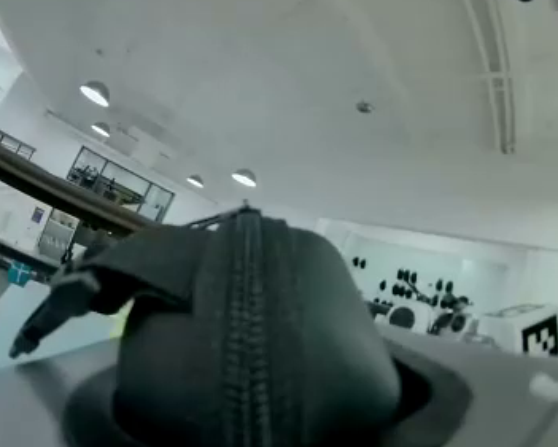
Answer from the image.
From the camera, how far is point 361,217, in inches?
Point 361,217 sits about 155.7 inches away.
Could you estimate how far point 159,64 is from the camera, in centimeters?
The depth is 337.9 centimeters.
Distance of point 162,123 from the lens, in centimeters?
That's 537.3 centimeters.
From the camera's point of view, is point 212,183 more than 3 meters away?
yes
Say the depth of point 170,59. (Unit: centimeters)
Its depth is about 324.4 centimeters.
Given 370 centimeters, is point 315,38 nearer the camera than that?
yes
